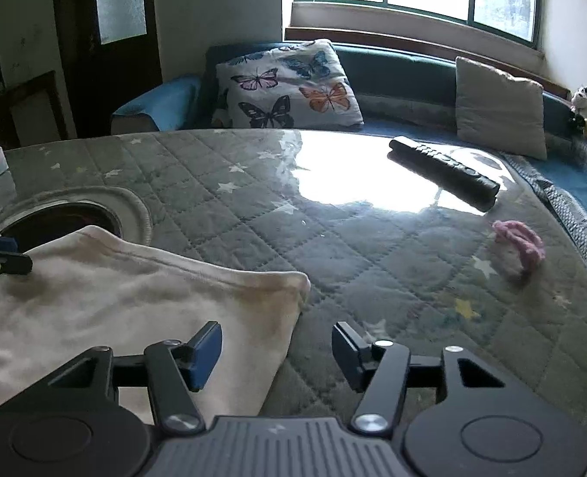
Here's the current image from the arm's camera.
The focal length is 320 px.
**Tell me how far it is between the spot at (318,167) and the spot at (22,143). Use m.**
~2.858 m

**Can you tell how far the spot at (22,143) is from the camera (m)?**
~1.930 m

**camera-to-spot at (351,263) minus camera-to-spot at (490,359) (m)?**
~0.073 m

